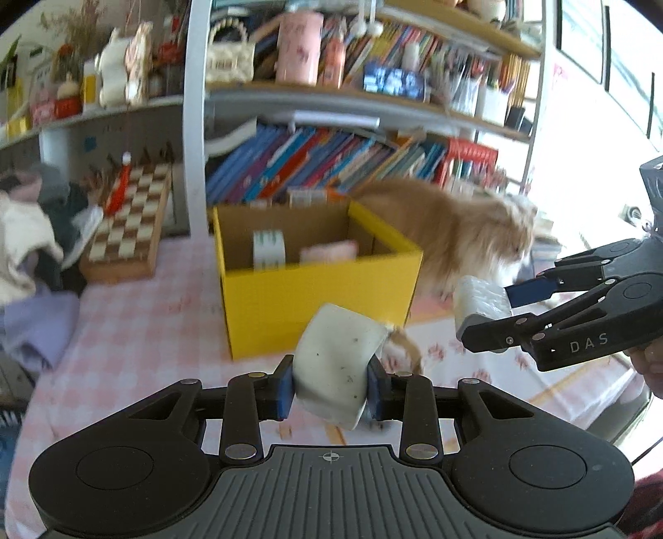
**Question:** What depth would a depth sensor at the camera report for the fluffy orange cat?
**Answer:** About 50.1 cm from the camera.

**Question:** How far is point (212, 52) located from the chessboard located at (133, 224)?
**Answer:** Around 36.9 cm.

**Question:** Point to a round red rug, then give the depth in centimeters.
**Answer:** There isn't a round red rug in this view.

